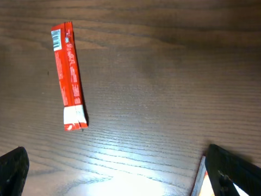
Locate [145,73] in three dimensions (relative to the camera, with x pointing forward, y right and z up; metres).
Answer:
(0.235, 0.019, 0.032)

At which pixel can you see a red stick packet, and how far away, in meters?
(69, 73), 0.246 meters

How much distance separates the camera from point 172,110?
23.0cm

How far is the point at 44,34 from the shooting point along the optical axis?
0.258m

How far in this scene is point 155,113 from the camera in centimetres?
23.4

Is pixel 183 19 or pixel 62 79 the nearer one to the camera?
pixel 183 19

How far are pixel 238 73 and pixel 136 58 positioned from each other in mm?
122

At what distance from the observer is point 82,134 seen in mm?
249

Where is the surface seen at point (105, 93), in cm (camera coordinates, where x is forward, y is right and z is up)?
(24.4, -3.6, 0.6)

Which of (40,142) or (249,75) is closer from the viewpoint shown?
(249,75)

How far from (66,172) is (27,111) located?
0.112m

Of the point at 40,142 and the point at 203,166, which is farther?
the point at 40,142

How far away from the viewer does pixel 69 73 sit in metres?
0.246

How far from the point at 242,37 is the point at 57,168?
30.0cm

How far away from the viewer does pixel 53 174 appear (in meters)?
0.257

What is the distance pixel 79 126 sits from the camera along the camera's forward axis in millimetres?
246

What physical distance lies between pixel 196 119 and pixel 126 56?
121 mm

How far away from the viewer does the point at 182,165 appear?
229 millimetres
